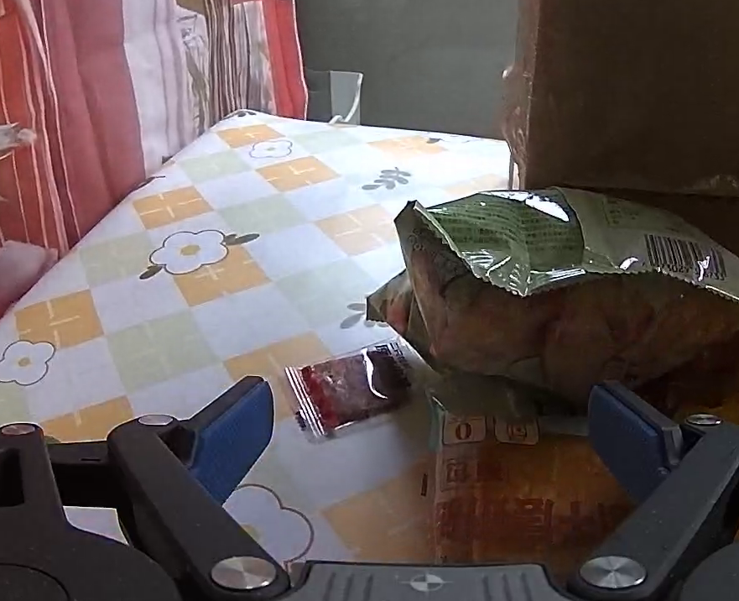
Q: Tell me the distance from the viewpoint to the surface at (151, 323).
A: around 36.0 cm
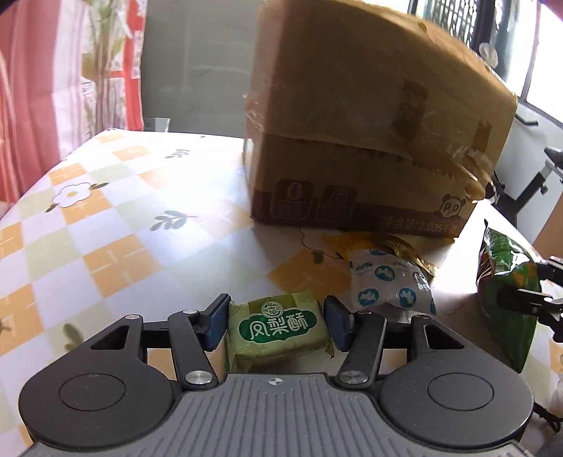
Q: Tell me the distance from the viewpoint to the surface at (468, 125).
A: around 19.7 cm
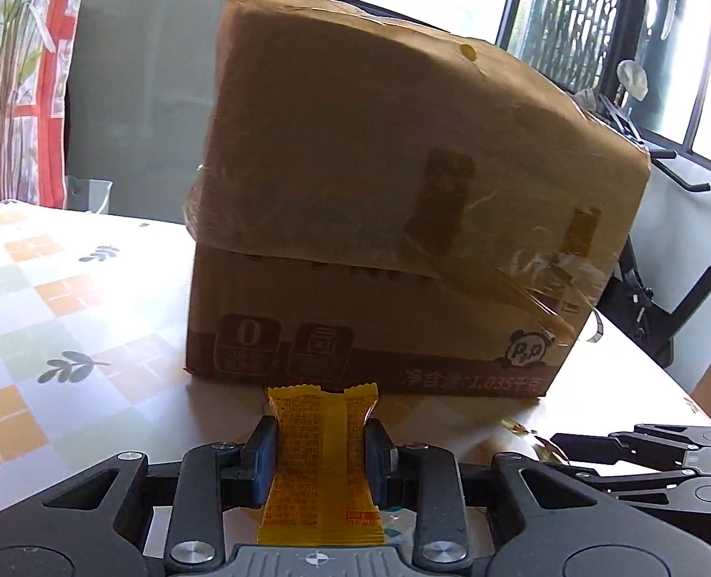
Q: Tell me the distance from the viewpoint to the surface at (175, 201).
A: around 138.1 cm
